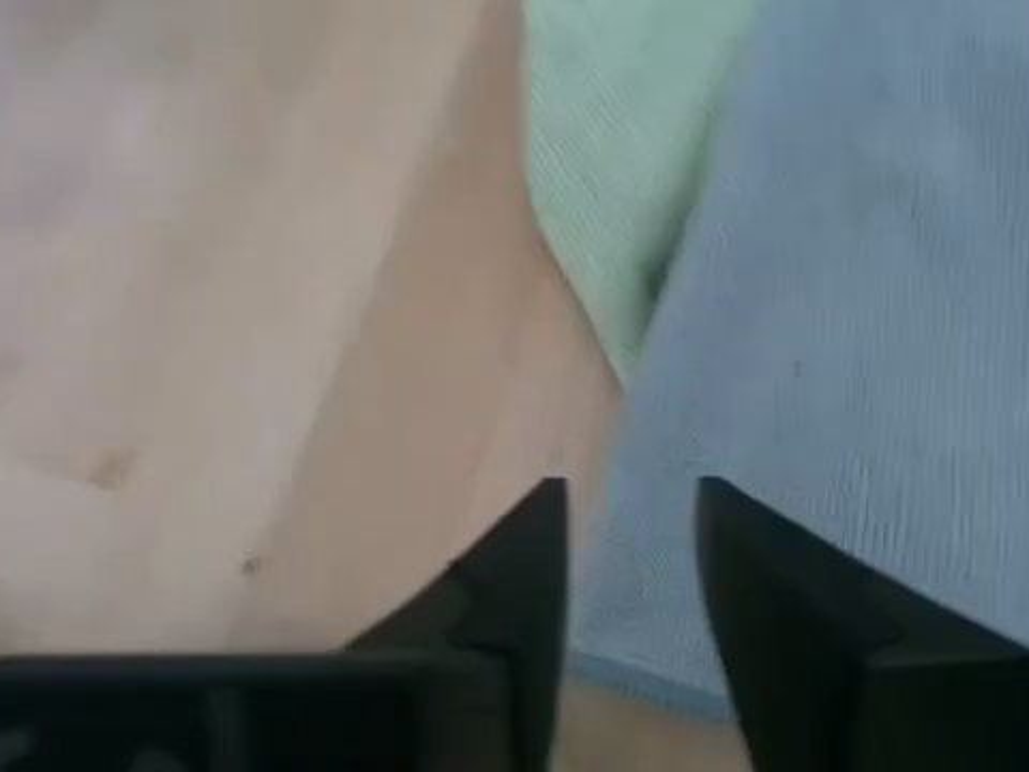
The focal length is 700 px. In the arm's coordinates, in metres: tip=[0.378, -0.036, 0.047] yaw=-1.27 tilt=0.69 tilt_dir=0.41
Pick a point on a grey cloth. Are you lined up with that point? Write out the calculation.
Grey cloth: pixel (948, 354)
Spot straight below the gripper: (638, 551)
Gap right in the image ≈ 0.074 m
Gap up in the image ≈ 0.044 m
Image right, in the arm's axes = (cos(yaw), sin(yaw)) = (cos(-1.27), sin(-1.27)) = (0.296, -0.955)
Image up, in the arm's axes = (-sin(yaw), cos(yaw)) = (0.955, 0.296)
Move = gap right · image right + gap up · image up = 0.074 · (0.296, -0.955) + 0.044 · (0.955, 0.296) = (0.064, -0.058) m
Target = tip + move = (0.378, -0.036) + (0.064, -0.058) = (0.442, -0.094) m
Length of the move = √(0.064² + (-0.058)²) = 0.086 m
Lined up (within 0.02 m)? 0.086 ≥ 0.02, so no
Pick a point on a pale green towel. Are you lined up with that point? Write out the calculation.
Pale green towel: pixel (631, 56)
Spot straight below the gripper: (638, 551)
Gap right in the image ≈ 0.002 m
Gap up in the image ≈ 0.132 m
Image right, in the arm's axes = (cos(yaw), sin(yaw)) = (cos(-1.27), sin(-1.27)) = (0.296, -0.955)
Image up, in the arm's axes = (-sin(yaw), cos(yaw)) = (0.955, 0.296)
Move = gap right · image right + gap up · image up = 0.002 · (0.296, -0.955) + 0.132 · (0.955, 0.296) = (0.127, 0.037) m
Target = tip + move = (0.378, -0.036) + (0.127, 0.037) = (0.505, 0.001) m
Length of the move = √(0.127² + 0.037²) = 0.132 m
Lined up (within 0.02 m)? 0.132 ≥ 0.02, so no
